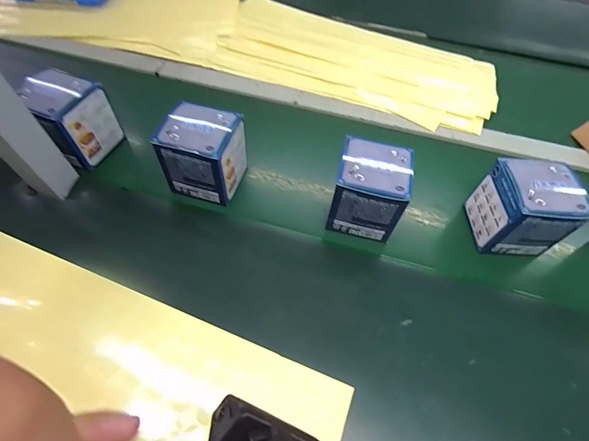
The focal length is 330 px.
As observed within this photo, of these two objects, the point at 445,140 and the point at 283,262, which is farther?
the point at 445,140

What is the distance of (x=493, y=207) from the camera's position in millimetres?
400

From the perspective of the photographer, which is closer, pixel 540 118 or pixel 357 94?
pixel 357 94

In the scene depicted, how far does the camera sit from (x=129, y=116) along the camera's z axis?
2.267ft

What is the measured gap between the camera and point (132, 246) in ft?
1.43

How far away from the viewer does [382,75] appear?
624 millimetres

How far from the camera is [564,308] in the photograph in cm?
40.2

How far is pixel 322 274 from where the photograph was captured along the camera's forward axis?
1.283ft

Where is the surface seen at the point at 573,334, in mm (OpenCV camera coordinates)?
(321, 131, 380)

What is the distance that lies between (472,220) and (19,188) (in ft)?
1.93

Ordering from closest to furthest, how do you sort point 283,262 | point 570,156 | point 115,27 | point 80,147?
point 283,262 < point 80,147 < point 570,156 < point 115,27

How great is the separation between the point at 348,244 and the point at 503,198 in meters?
0.19

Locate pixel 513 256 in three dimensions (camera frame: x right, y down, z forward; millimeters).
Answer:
(288, 47, 435)

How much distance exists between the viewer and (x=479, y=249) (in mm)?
423

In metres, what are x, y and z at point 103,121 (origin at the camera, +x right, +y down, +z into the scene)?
(-0.261, -0.136, 0.453)

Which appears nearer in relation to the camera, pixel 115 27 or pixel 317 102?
pixel 317 102

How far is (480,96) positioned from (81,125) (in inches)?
24.51

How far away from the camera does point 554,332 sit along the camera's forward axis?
38.5 centimetres

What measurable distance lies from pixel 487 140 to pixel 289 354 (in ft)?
1.48

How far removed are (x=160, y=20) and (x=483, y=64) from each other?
0.69m

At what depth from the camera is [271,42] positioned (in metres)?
0.67

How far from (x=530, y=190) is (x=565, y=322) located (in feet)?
0.55

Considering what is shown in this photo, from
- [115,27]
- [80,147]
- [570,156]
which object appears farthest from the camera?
[115,27]
